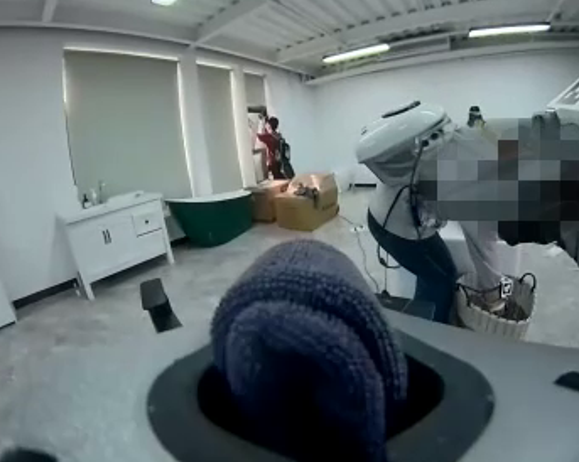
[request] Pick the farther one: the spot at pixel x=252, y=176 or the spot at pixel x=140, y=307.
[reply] spot at pixel x=252, y=176
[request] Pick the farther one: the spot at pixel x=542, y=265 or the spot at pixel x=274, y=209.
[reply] spot at pixel x=274, y=209
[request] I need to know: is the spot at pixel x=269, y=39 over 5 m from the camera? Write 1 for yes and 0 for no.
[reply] 0
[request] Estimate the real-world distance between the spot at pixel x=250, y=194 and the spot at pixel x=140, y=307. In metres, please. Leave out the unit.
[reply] 2.11
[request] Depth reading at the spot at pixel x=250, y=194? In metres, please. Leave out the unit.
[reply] 3.64
